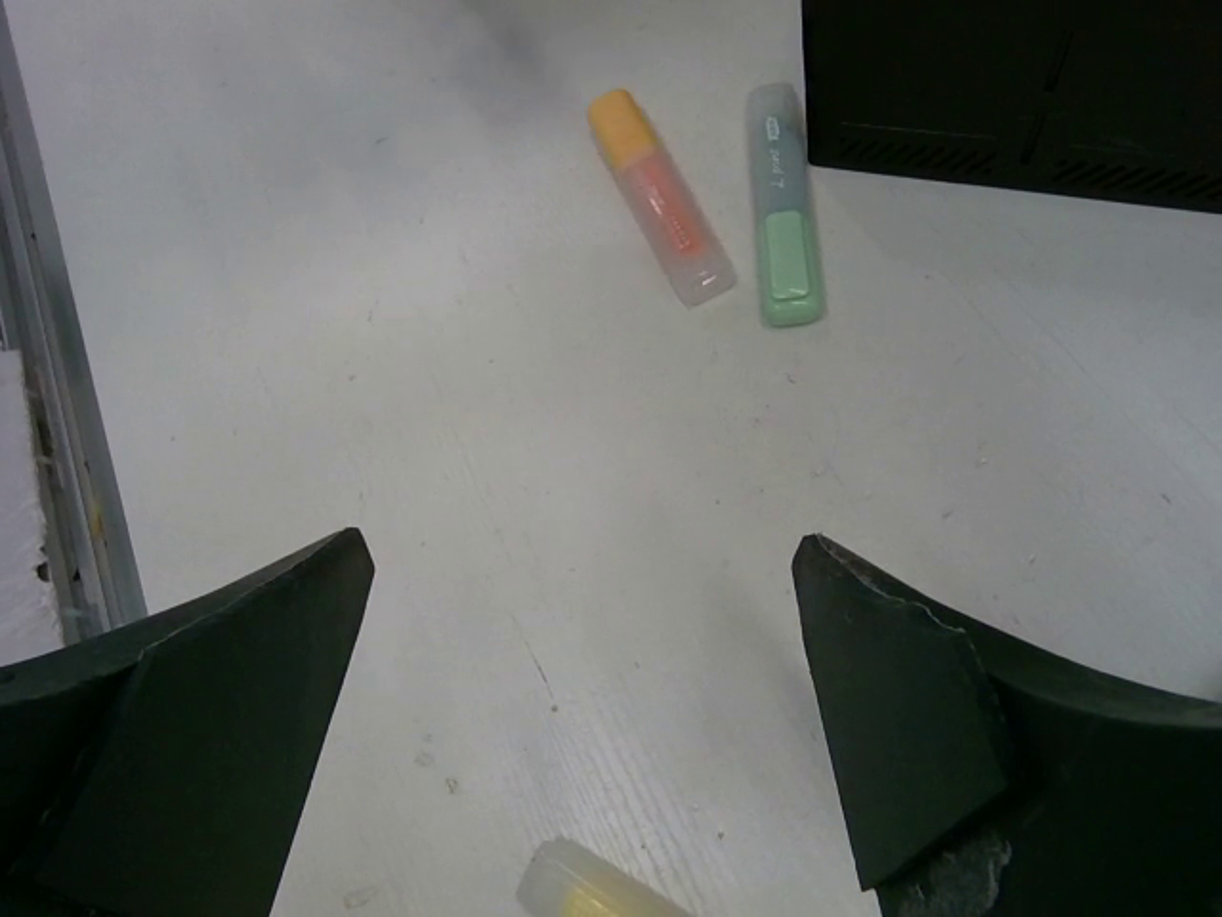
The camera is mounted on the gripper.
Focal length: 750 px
Query: How wide is the pale green highlighter at (787, 256) where the fingers would close on it?
Result: roughly 2.2 cm
Query: Judging from the image, how far is the pale green highlighter at (787, 256) from the yellow highlighter at (566, 883)?
Result: roughly 24.6 cm
Query: Ranking the pale green highlighter at (787, 256) and the yellow highlighter at (566, 883) by distance from the camera, which comes out farther?
Result: the pale green highlighter
